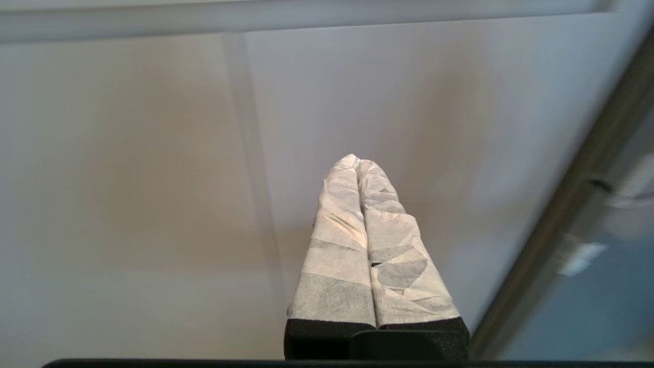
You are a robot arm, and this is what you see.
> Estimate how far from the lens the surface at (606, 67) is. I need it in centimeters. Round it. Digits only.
32
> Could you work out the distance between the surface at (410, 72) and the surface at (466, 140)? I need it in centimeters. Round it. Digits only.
12
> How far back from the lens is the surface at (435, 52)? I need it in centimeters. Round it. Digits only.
31
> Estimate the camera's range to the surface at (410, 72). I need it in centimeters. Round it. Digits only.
31
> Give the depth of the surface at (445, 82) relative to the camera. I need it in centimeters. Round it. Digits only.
33
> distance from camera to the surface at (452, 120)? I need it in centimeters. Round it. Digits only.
36
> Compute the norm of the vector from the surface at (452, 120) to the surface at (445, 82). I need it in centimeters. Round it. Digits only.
5
